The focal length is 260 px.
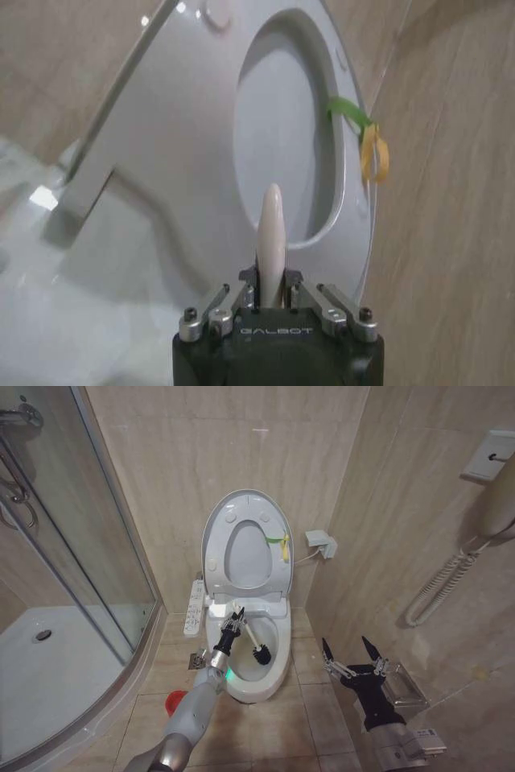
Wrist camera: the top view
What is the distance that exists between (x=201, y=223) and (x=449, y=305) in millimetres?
586

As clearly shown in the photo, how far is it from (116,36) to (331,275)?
0.57 m

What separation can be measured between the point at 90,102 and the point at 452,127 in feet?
3.04

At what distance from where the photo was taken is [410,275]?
26.08 inches

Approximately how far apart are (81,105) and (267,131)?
0.40m

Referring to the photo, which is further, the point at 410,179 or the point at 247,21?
the point at 410,179

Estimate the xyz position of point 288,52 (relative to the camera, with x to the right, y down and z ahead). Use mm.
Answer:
(53, -192, 461)

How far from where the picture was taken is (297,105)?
0.46m

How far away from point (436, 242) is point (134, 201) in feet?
2.27

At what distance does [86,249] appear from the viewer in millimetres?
248

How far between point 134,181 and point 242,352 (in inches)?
7.89

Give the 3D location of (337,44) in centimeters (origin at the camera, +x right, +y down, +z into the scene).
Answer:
(15.0, -21.9, 49.3)

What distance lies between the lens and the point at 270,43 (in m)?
0.42

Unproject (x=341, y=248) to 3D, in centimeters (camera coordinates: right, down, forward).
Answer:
(12.5, 5.7, 38.9)

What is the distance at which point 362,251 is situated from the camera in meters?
0.41

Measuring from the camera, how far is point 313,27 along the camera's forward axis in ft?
1.50

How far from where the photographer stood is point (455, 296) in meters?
0.57

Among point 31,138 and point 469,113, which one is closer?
point 31,138

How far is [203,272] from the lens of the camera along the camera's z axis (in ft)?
1.01

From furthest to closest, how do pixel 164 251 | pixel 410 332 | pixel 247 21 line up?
pixel 410 332, pixel 247 21, pixel 164 251

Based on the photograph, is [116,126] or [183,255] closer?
[116,126]

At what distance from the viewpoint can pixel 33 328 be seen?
0.662 feet

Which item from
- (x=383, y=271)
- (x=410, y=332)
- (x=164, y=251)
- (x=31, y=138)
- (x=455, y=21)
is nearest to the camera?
(x=164, y=251)
